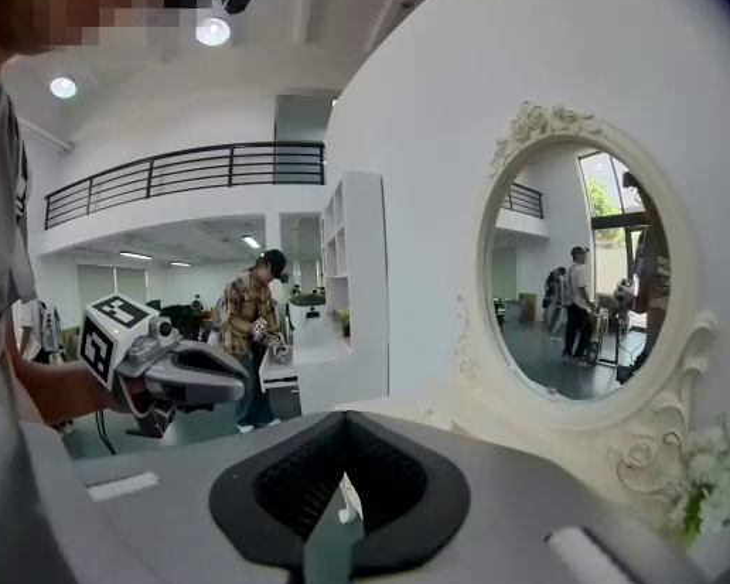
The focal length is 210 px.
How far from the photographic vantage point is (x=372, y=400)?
2.600 ft

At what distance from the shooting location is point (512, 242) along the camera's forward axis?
0.527m

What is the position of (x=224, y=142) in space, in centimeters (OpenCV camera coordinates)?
(-242.9, -270.5, 291.5)

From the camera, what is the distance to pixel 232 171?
298.4cm

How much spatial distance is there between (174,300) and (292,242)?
3.737 m

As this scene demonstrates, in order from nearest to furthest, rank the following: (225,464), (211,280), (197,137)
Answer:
1. (225,464)
2. (197,137)
3. (211,280)

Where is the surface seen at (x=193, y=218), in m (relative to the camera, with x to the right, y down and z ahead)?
(-2.736, -1.224, 2.759)

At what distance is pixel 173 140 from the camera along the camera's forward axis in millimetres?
2571

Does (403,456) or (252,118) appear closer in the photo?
(403,456)

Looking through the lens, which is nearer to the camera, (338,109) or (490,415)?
(490,415)

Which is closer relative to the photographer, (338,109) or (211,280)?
(338,109)

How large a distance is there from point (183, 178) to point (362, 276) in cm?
385.2

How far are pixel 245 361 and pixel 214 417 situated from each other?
0.944 m

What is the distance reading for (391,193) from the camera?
118.9 cm

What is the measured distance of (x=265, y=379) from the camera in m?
1.160

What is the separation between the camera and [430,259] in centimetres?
86.4

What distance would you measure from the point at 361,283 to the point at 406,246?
15.05 inches

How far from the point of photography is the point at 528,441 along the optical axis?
387 mm

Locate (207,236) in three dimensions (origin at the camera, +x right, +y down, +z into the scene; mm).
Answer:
(-3185, -1164, 3660)

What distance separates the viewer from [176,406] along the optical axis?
173mm

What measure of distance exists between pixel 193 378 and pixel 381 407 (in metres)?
0.717

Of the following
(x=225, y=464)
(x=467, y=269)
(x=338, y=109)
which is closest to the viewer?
(x=225, y=464)

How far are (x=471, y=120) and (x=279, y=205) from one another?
3177 millimetres
